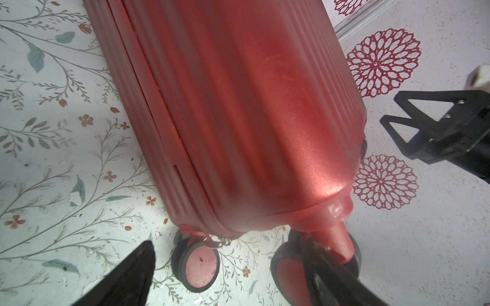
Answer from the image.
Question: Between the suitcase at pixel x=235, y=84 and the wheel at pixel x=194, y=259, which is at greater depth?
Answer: The wheel lies farther out.

